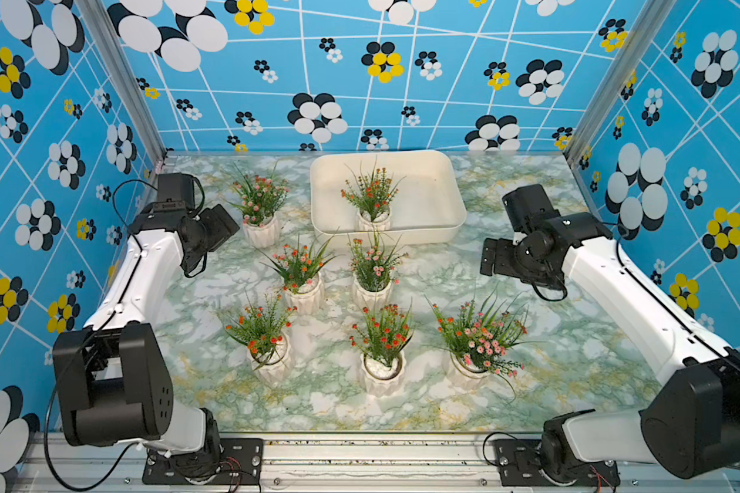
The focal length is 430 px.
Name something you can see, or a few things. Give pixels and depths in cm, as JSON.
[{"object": "front left potted gypsophila", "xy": [263, 330], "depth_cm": 78.8}, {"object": "middle centre potted gypsophila", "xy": [373, 262], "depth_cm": 86.2}, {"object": "front centre potted gypsophila", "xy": [383, 338], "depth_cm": 74.0}, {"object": "front right pink potted gypsophila", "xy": [482, 341], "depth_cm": 73.4}, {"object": "middle left potted gypsophila", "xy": [300, 267], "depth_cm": 84.9}]
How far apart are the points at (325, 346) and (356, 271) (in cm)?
16.9
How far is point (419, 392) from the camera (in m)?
0.829
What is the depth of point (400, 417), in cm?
80.3
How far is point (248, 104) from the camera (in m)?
1.147
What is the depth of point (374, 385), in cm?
77.7
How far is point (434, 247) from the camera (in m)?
1.038
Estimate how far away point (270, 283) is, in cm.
97.9
